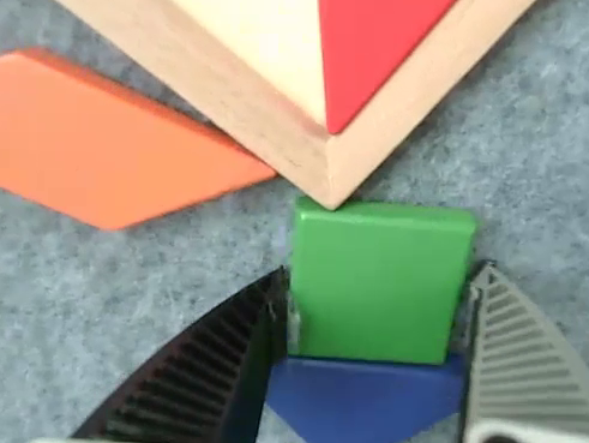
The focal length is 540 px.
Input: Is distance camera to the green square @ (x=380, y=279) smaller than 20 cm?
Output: yep
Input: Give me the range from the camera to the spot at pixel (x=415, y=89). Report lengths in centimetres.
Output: About 9.1 cm from the camera.
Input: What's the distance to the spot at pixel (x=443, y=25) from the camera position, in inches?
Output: About 3.4 in.
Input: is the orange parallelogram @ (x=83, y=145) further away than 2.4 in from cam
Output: yep
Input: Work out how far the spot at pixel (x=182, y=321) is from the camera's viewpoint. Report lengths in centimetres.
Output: Close to 12.6 cm.
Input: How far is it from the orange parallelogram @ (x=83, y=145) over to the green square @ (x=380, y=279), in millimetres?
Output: About 61 mm apart.
